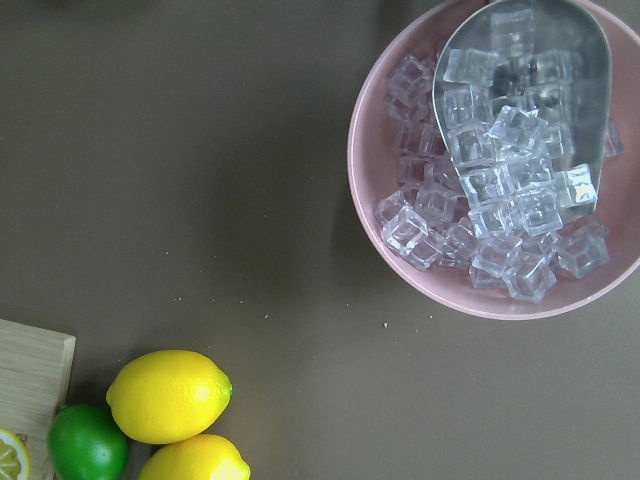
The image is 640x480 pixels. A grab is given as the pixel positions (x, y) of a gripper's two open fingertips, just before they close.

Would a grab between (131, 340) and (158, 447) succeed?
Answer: Yes

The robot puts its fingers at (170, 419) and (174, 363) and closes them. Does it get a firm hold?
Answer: No

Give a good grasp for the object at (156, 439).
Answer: [[172, 444], [173, 337]]

